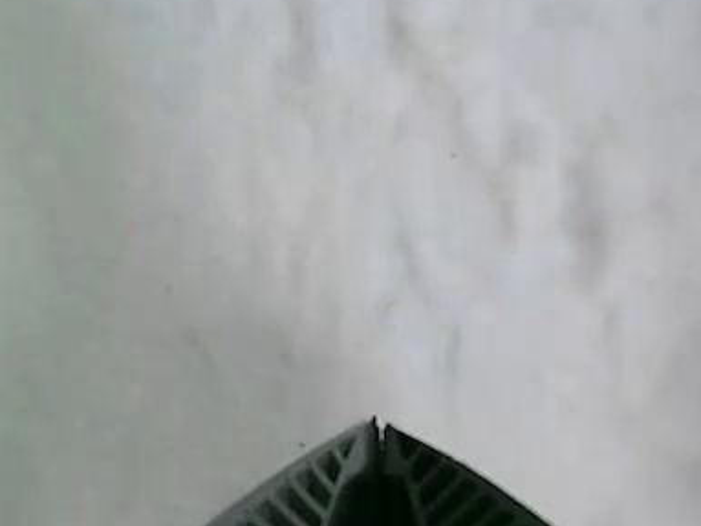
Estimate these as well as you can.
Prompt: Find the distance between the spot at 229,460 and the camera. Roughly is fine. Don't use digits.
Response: seventeen centimetres

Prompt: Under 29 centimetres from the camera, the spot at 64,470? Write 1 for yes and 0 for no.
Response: 1

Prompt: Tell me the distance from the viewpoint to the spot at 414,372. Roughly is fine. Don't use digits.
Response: sixteen centimetres

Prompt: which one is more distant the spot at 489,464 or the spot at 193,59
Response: the spot at 193,59

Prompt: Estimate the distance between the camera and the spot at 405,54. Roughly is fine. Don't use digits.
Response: seventeen centimetres

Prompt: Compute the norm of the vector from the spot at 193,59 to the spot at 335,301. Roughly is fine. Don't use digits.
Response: six centimetres

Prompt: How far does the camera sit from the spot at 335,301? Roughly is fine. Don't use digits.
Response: seventeen centimetres

